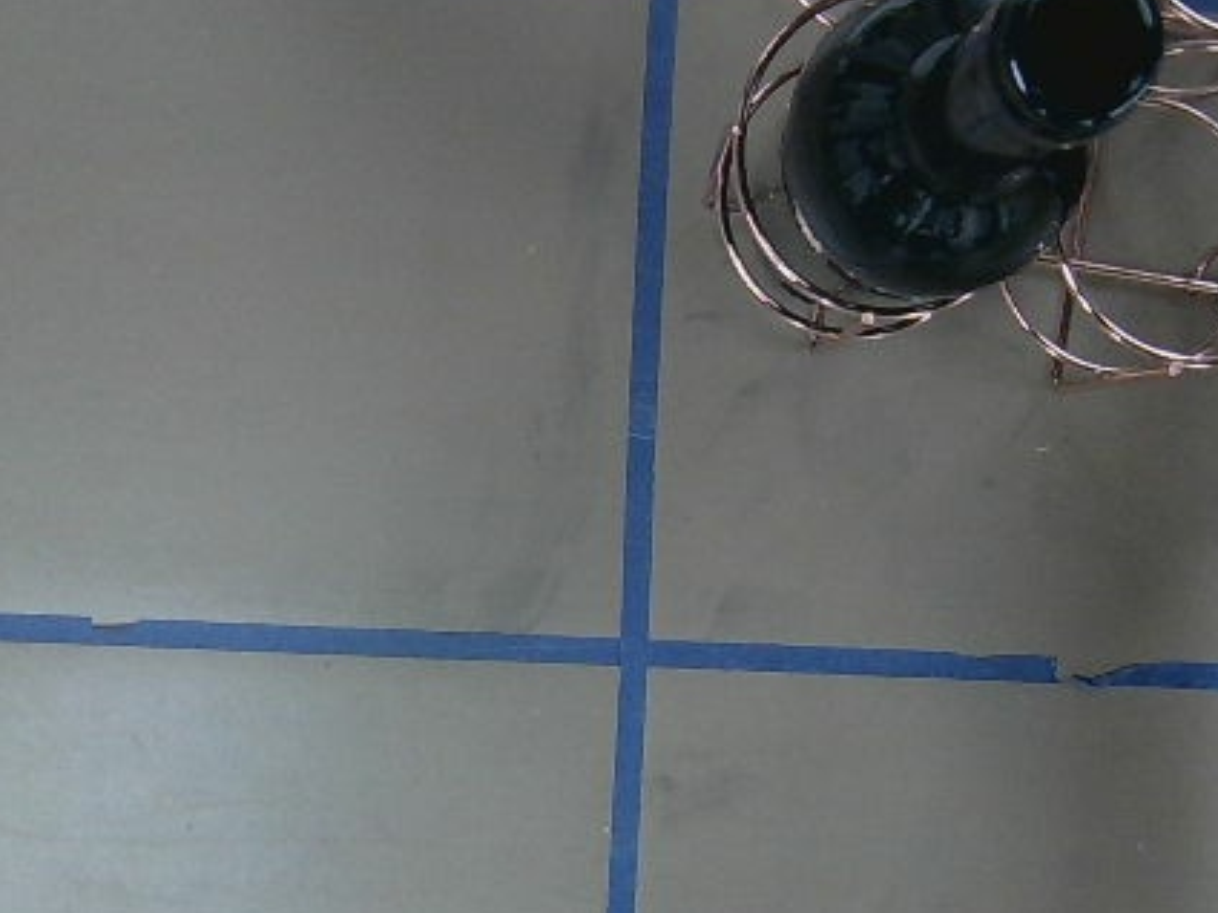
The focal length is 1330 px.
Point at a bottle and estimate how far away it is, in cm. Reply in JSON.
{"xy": [949, 104], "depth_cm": 25.3}
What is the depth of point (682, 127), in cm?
45.7
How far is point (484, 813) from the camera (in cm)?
47.7
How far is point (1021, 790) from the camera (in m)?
0.485
